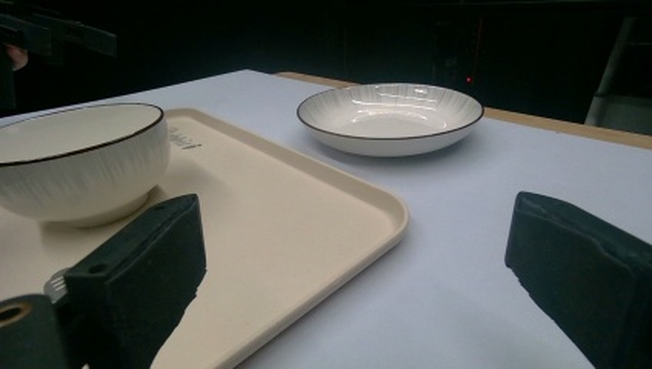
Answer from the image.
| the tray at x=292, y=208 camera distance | 24 cm |
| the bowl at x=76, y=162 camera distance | 19 cm |
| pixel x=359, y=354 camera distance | 14 cm |
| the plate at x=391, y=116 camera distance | 39 cm |
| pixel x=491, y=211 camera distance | 23 cm |
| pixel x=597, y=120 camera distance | 137 cm |
